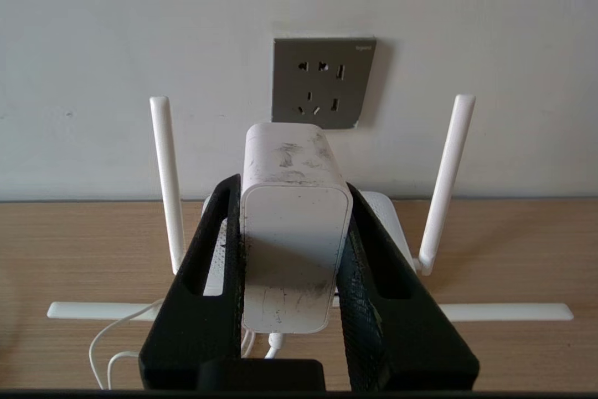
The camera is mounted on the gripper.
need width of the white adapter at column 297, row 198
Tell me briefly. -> Something like 2.9 centimeters.
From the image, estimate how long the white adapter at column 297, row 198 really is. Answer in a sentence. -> I make the white adapter at column 297, row 198 about 7.0 centimeters.
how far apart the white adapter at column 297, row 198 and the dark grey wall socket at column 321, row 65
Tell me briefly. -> About 22.7 centimeters apart.
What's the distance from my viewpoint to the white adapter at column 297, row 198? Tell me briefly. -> Looks like 9.2 centimeters.
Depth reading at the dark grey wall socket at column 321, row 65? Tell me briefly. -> About 28.7 centimeters.
